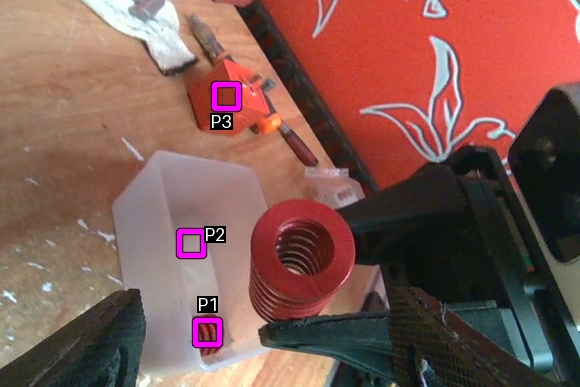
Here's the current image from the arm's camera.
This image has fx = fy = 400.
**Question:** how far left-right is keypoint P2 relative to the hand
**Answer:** 67 mm to the left

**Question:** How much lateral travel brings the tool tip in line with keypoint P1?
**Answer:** 42 mm to the left

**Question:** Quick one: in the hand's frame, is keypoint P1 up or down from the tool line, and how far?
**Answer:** 155 mm down

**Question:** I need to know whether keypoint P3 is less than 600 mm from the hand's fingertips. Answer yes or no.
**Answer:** Yes

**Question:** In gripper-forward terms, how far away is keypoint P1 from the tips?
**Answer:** ~130 mm

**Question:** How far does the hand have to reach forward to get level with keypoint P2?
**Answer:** ~215 mm

